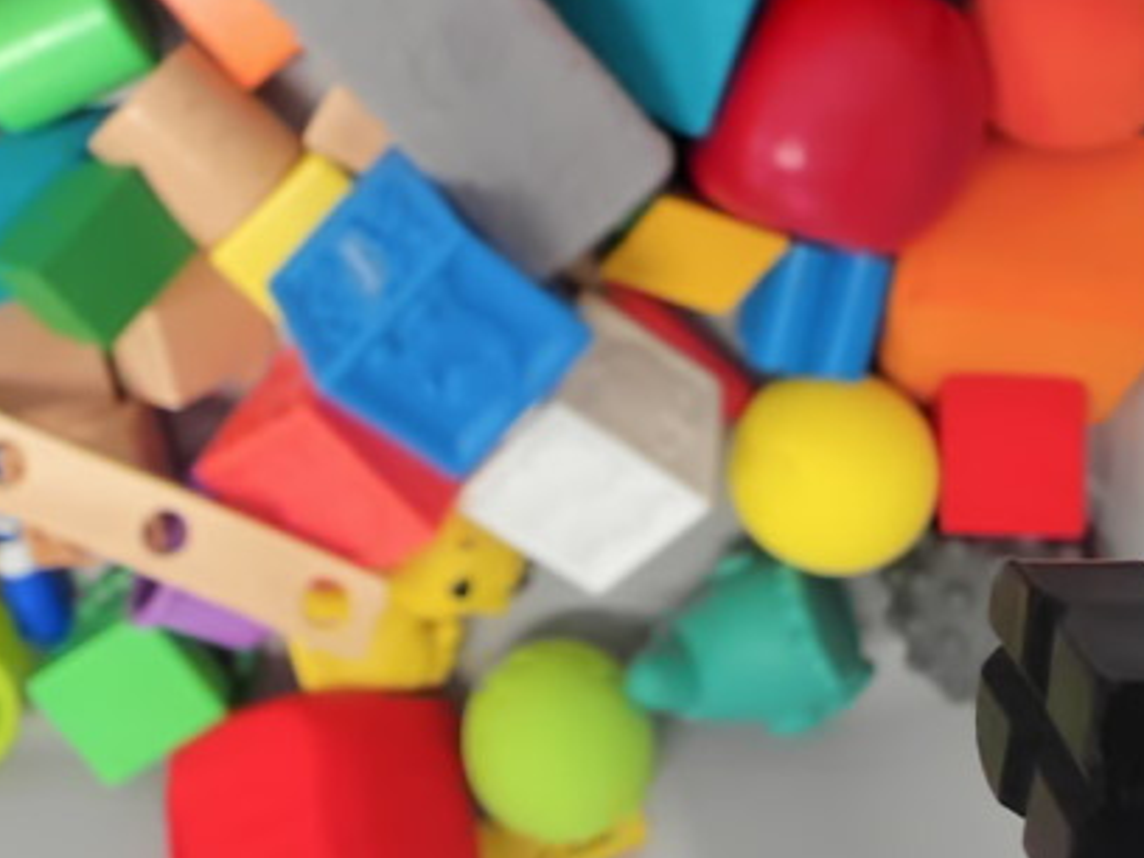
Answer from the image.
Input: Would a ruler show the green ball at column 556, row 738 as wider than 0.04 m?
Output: yes
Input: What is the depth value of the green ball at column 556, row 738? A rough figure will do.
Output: 0.44 m
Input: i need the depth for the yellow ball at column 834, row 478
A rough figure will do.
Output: 0.40 m
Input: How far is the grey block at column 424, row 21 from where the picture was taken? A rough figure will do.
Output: 0.34 m
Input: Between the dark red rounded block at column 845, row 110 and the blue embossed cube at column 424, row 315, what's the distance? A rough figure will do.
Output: 0.12 m
